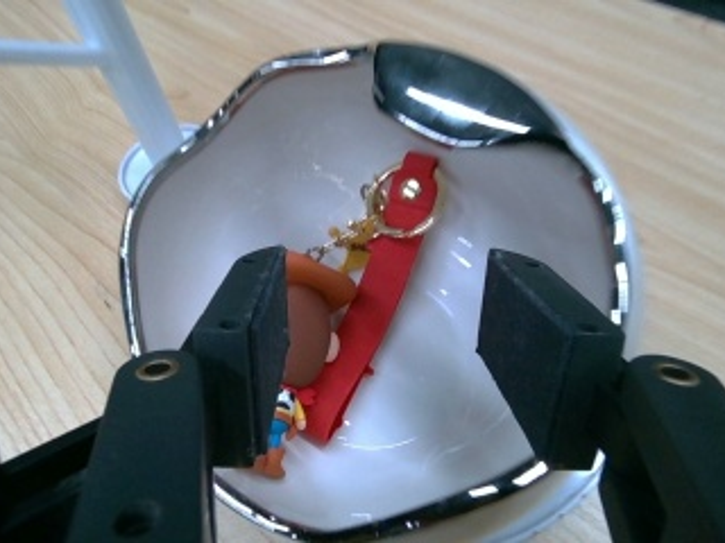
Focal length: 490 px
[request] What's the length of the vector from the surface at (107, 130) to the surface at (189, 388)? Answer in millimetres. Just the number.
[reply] 274
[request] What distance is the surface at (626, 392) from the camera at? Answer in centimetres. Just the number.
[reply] 7.2
